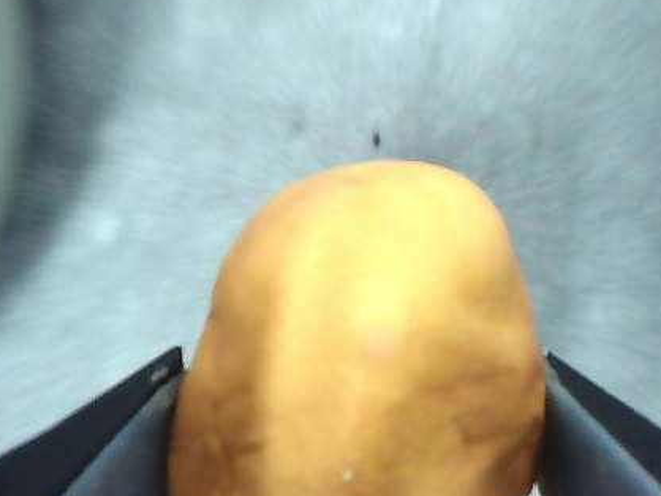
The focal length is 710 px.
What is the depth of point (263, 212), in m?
0.115
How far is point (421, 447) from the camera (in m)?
0.091
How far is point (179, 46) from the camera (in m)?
0.225
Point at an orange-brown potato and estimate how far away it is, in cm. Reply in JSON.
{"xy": [362, 397], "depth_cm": 9.0}
